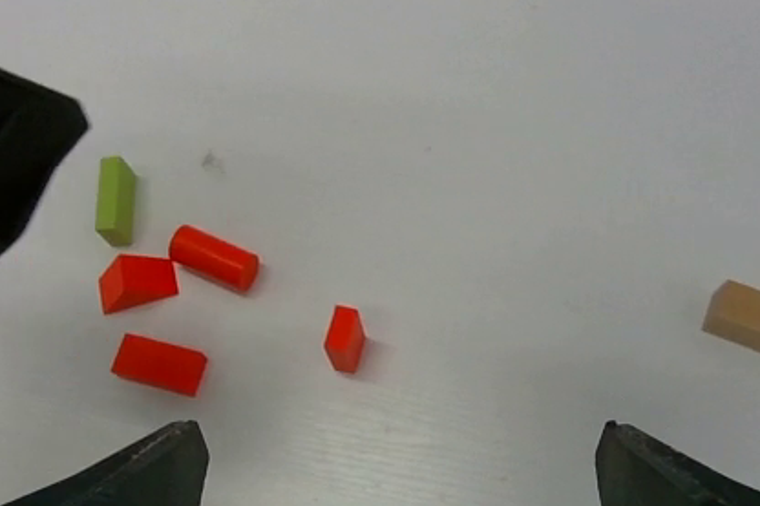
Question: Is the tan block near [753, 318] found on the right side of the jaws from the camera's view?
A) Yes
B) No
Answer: A

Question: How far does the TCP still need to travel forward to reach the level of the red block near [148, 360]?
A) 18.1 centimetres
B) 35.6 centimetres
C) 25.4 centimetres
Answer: A

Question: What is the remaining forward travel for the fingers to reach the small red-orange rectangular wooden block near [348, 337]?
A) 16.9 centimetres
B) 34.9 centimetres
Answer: A

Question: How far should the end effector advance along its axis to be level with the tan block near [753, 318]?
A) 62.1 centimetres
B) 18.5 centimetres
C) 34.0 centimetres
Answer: B

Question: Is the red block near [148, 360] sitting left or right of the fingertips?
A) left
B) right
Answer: A

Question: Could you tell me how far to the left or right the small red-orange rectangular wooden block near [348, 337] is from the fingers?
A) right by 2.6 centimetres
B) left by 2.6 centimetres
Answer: B

